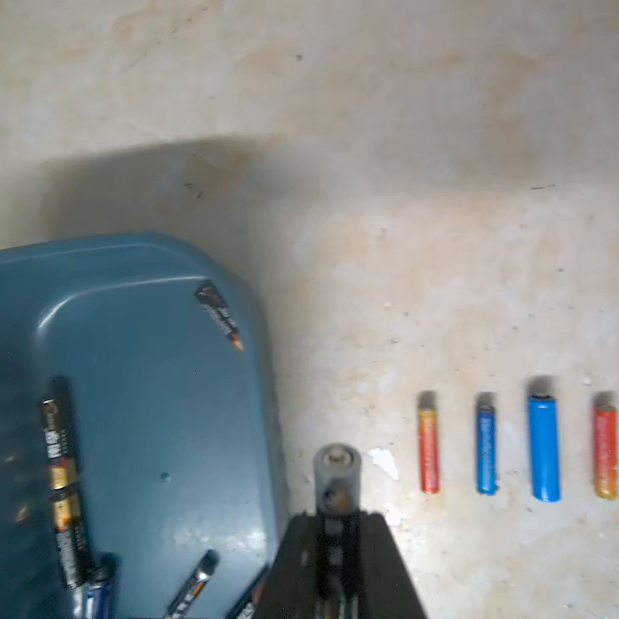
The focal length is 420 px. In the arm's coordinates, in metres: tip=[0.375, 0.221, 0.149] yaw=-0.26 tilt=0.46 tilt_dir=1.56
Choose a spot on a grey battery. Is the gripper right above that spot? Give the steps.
Grey battery: at (335, 464)
Spot straight below the gripper: (319, 540)
Gap right in the image ≈ 0.004 m
Gap up in the image ≈ 0.020 m
Image right, in the arm's axes = (cos(yaw), sin(yaw)) = (cos(-0.26), sin(-0.26)) = (0.966, -0.257)
Image up, in the arm's axes = (-sin(yaw), cos(yaw)) = (0.257, 0.966)
Move = gap right · image right + gap up · image up = 0.004 · (0.966, -0.257) + 0.020 · (0.257, 0.966) = (0.009, 0.018) m
New position = tip + move = (0.375, 0.221) + (0.009, 0.018) = (0.384, 0.239) m
Distance to move = √(0.009² + 0.018²) = 0.02012 m
Lined up (within 0.02 m)? 0.02012 ≥ 0.02, so no
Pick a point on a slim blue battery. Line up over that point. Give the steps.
Slim blue battery: at (486, 448)
Spot straight below the gripper: (319, 540)
Gap right in the image ≈ 0.072 m
Gap up in the image ≈ -0.020 m (as if seen from straight overhead; perspective puts the point's pixel above the landing spot)
Image right, in the arm's axes = (cos(yaw), sin(yaw)) = (cos(-0.26), sin(-0.26)) = (0.966, -0.257)
Image up, in the arm's axes = (-sin(yaw), cos(yaw)) = (0.257, 0.966)
Move = gap right · image right + gap up · image up = 0.072 · (0.966, -0.257) + (-0.020) · (0.257, 0.966) = (0.064, -0.038) m
New position = tip + move = (0.375, 0.221) + (0.064, -0.038) = (0.439, 0.183) m
Distance to move = √(0.064² + (-0.038)²) = 0.074 m
Lined up to begin with (within 0.02 m)? 0.074 ≥ 0.02, so no
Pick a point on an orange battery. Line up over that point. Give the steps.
Orange battery: at (429, 445)
Spot straight below the gripper: (319, 540)
Gap right in the image ≈ 0.043 m
Gap up in the image ≈ -0.021 m (as if seen from straight overhead; perspective puts the point's pixel above the landing spot)
Image right, in the arm's axes = (cos(yaw), sin(yaw)) = (cos(-0.26), sin(-0.26)) = (0.966, -0.257)
Image up, in the arm's axes = (-sin(yaw), cos(yaw)) = (0.257, 0.966)
Move = gap right · image right + gap up · image up = 0.043 · (0.966, -0.257) + (-0.021) · (0.257, 0.966) = (0.036, -0.031) m
New position = tip + move = (0.375, 0.221) + (0.036, -0.031) = (0.411, 0.190) m
Distance to move = √(0.036² + (-0.031)²) = 0.048 m
Lined up to begin with (within 0.02 m)? 0.048 ≥ 0.02, so no
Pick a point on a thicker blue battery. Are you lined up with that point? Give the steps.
Thicker blue battery: at (544, 445)
Spot straight below the gripper: (319, 540)
Gap right in the image ≈ 0.099 m
Gap up in the image ≈ -0.017 m (as if seen from straight overhead; perspective puts the point's pixel above the landing spot)
Image right, in the arm's axes = (cos(yaw), sin(yaw)) = (cos(-0.26), sin(-0.26)) = (0.966, -0.257)
Image up, in the arm's axes = (-sin(yaw), cos(yaw)) = (0.257, 0.966)
Move = gap right · image right + gap up · image up = 0.099 · (0.966, -0.257) + (-0.017) · (0.257, 0.966) = (0.091, -0.042) m
New position = tip + move = (0.375, 0.221) + (0.091, -0.042) = (0.466, 0.179) m
Distance to move = √(0.091² + (-0.042)²) = 0.100 m
Lined up (within 0.02 m)? 0.100 ≥ 0.02, so no
